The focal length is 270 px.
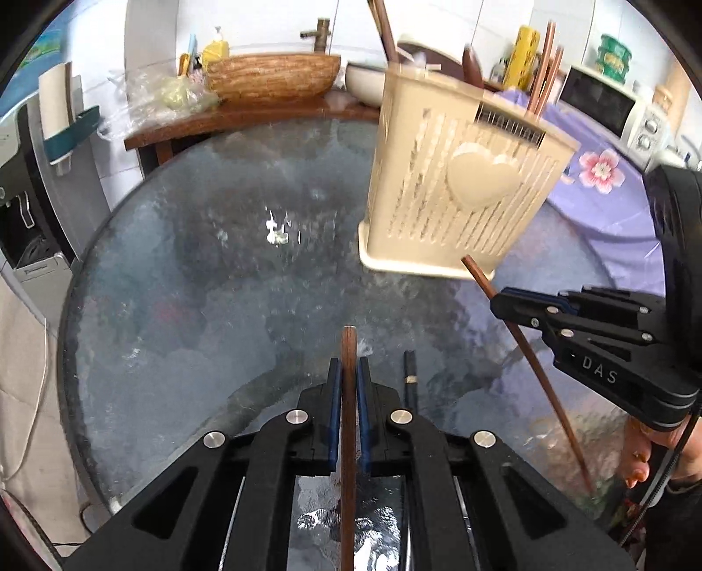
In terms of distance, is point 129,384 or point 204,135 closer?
point 129,384

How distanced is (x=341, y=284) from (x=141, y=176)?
778mm

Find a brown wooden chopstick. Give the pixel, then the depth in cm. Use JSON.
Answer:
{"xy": [349, 439], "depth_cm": 11.3}

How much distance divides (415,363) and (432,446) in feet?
0.373

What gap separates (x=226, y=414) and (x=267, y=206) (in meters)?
0.208

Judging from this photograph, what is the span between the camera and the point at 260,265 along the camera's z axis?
0.695 ft

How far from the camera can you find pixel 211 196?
0.267 metres

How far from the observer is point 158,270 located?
0.193m

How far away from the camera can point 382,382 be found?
166mm

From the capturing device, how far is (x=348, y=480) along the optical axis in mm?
101

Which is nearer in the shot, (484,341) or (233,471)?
(233,471)

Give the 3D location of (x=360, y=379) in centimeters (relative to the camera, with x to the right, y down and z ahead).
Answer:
(0.4, 3.2, 10.1)

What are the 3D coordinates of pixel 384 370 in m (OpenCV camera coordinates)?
(0.022, 0.049, 0.171)

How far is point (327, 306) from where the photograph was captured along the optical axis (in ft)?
0.643

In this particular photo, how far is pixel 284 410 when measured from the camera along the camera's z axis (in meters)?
0.146

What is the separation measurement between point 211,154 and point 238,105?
0.334 m

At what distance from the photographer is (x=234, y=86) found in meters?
0.465

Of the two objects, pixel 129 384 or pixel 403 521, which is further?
pixel 129 384
